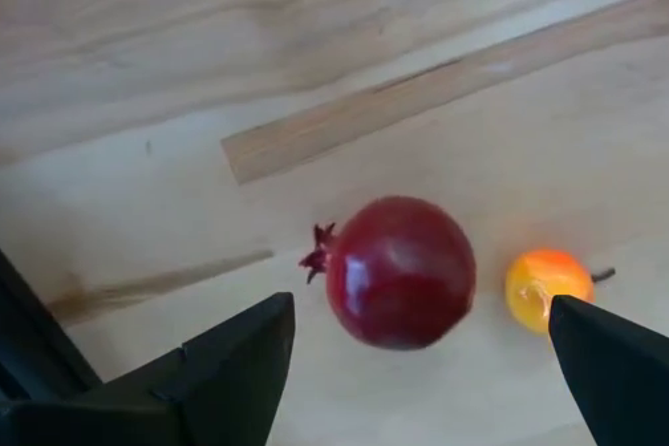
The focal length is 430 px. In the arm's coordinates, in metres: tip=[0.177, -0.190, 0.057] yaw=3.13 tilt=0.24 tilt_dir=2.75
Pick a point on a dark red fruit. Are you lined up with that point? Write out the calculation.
Dark red fruit: pixel (400, 271)
Where the gripper would land: (409, 293)
Offset right in the picture ≈ -0.002 m
Offset up in the picture ≈ 0.005 m
Picture right, in the arm's axes = (cos(yaw), sin(yaw)) = (cos(3.13), sin(3.13)) = (-1.000, 0.012)
Picture up, in the arm's axes = (-sin(yaw), cos(yaw)) = (-0.012, -1.000)
Move = offset right × picture right + offset up × picture up = -0.002 × (-1.000, 0.012) + 0.005 × (-0.012, -1.000) = (0.002, -0.005) m
New position = tip + move = (0.177, -0.190) + (0.002, -0.005) = (0.179, -0.195) m
Length of the move = √(0.002² + (-0.005)²) = 0.005 m
Lined up (within 0.02 m)? 0.005 < 0.02, so yes
